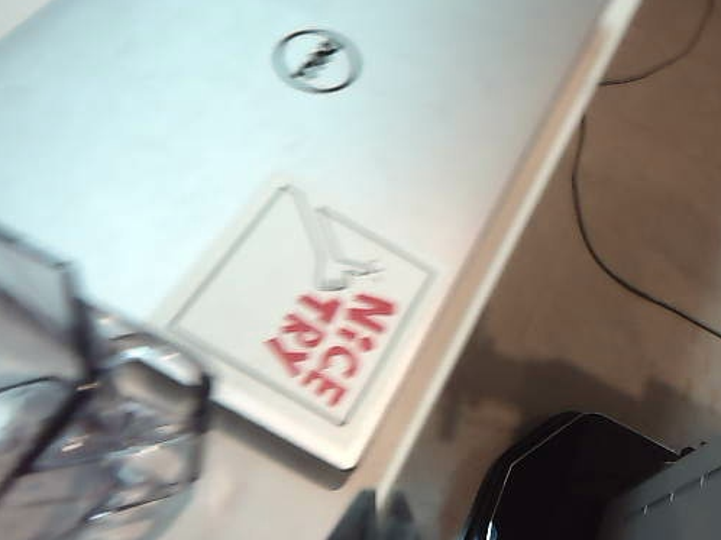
Input: The round logo is how far from the camera?
Output: about 12.8 inches
Input: Let me know whether the round logo exceeds 3 inches in width.
Output: no
